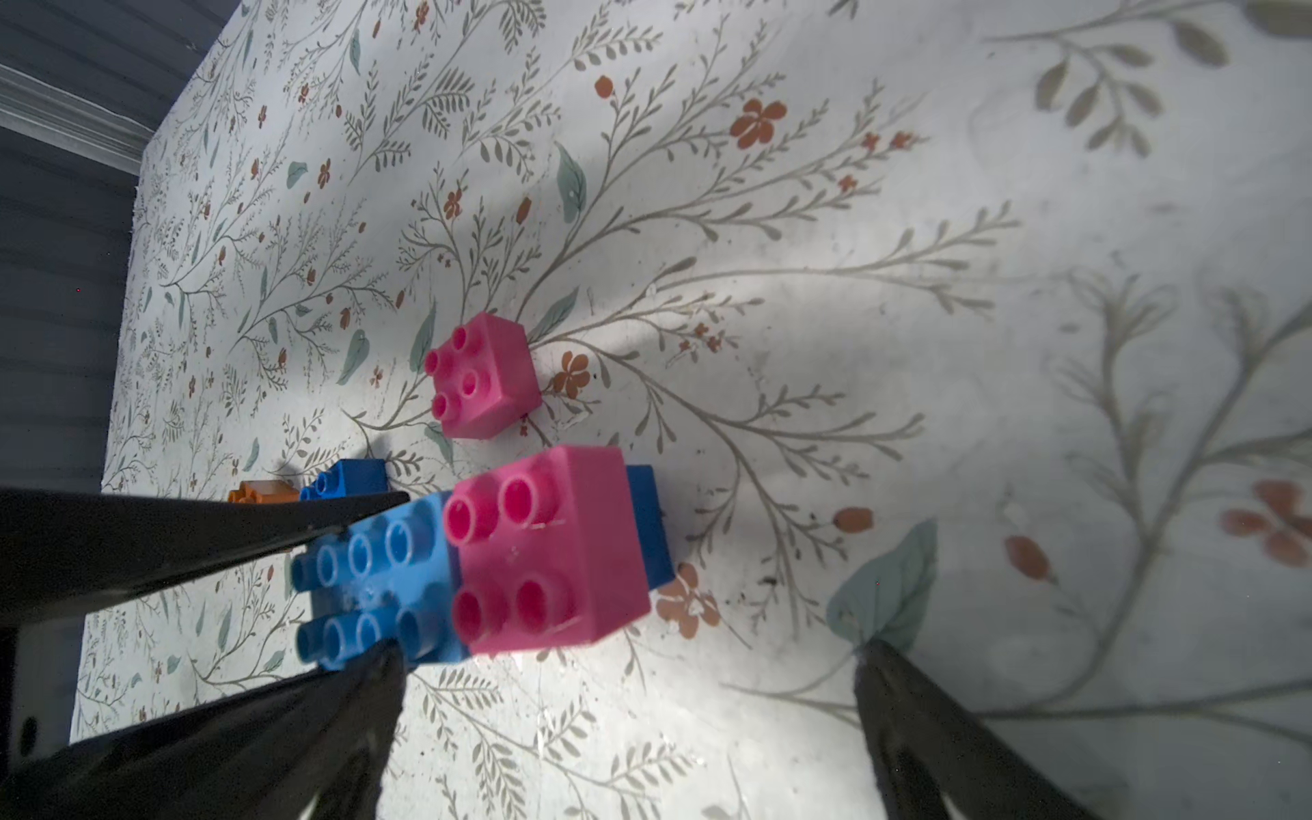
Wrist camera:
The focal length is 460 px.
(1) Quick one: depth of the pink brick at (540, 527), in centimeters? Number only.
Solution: 8.4
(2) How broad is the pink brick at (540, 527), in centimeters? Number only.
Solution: 3.6
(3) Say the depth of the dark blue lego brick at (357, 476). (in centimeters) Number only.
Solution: 20.3
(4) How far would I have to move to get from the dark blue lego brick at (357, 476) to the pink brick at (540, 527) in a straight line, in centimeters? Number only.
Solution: 16.0
